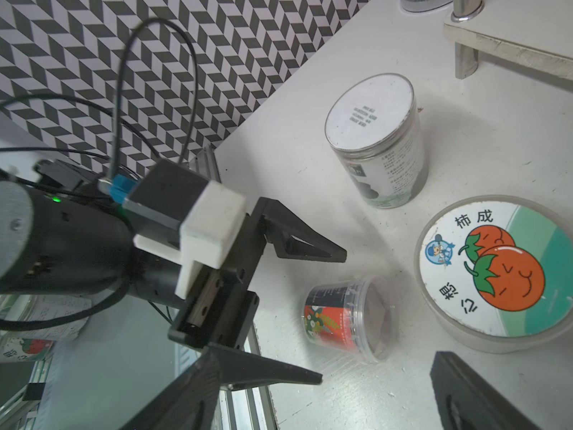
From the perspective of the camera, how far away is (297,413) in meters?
0.225

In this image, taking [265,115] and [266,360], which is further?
[265,115]

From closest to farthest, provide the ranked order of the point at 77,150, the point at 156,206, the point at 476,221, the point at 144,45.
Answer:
1. the point at 156,206
2. the point at 476,221
3. the point at 144,45
4. the point at 77,150

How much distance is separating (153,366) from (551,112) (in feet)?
1.845

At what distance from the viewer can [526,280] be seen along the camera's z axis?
11.1 cm

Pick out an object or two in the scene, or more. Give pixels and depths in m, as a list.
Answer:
- foil-topped cup [343,320]: 0.188 m

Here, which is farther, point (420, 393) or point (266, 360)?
point (420, 393)

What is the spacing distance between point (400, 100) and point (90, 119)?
0.581 meters

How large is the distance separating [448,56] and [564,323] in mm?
336

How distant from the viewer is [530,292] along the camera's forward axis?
108 millimetres

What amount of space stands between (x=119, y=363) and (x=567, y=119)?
2.144ft

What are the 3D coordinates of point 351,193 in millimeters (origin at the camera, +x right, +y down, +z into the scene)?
(85, -25, 299)

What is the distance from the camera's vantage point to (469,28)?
0.227 metres

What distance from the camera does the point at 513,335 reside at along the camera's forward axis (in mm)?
105

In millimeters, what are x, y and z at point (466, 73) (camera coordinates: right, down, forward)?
(219, -160, 275)

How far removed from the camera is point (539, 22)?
0.619 ft

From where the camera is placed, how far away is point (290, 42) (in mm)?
535

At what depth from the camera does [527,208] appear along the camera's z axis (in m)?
0.124
